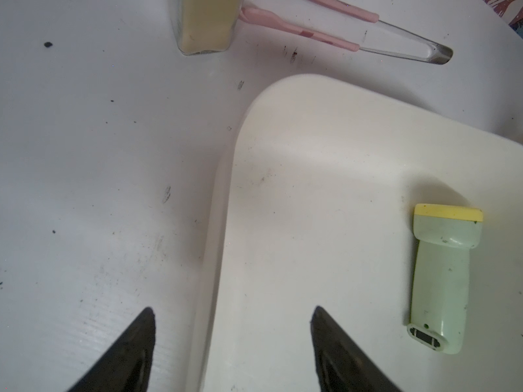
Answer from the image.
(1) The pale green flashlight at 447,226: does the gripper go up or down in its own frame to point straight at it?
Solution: down
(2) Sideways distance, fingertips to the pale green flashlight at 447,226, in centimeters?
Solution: right 18.7 cm
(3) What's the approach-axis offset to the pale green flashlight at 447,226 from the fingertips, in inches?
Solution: about 3.7 in
